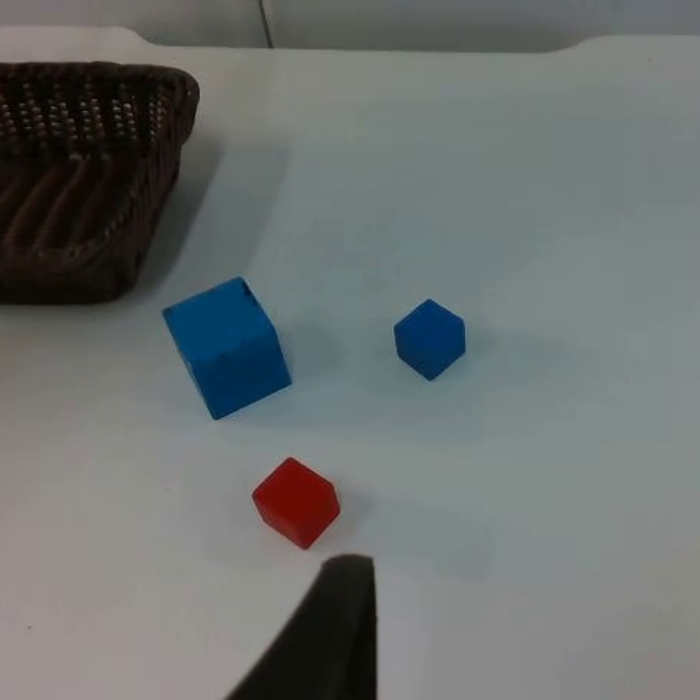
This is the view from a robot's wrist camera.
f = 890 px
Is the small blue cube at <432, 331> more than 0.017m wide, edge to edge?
yes
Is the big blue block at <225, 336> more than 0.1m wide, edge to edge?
no
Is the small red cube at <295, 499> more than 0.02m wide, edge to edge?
yes
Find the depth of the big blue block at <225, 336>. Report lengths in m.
approx. 0.475m
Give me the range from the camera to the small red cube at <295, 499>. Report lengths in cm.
approx. 43.3cm
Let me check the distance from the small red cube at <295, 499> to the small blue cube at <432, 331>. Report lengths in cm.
approx. 12.6cm
